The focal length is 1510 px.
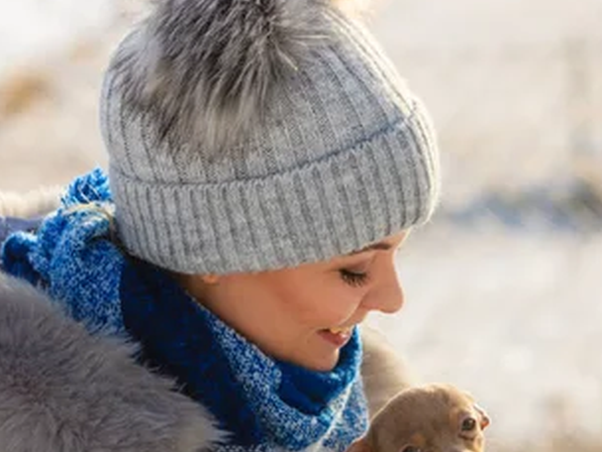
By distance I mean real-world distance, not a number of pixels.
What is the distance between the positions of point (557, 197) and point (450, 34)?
531cm

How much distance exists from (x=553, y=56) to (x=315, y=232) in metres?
13.4

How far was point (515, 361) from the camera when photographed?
25.1ft

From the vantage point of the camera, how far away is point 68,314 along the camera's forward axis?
6.48 ft

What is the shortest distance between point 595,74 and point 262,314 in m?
13.0

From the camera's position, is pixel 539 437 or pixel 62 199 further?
pixel 539 437

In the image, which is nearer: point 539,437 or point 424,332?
point 539,437

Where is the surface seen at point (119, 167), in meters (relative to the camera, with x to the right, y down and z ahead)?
(-0.25, -0.08, 2.06)

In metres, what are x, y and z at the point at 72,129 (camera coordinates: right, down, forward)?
(-2.15, -0.90, 14.24)

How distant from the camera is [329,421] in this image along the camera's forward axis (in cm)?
205

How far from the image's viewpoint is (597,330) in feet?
26.5

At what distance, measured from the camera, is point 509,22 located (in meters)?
16.8

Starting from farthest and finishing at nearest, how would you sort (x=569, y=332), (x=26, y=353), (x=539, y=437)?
(x=569, y=332) > (x=539, y=437) > (x=26, y=353)

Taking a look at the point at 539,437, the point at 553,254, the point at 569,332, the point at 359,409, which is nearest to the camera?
the point at 359,409

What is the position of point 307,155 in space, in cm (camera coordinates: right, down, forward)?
(1, -9, 195)

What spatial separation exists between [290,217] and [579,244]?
338 inches

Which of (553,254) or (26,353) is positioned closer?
(26,353)

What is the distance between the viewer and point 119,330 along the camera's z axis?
197 centimetres

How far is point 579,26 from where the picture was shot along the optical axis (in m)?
16.3

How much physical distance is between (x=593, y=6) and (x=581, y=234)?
697 cm

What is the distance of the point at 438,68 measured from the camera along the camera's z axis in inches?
589

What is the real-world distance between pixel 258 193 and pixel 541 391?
17.1 feet

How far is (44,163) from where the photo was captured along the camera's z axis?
12940 mm
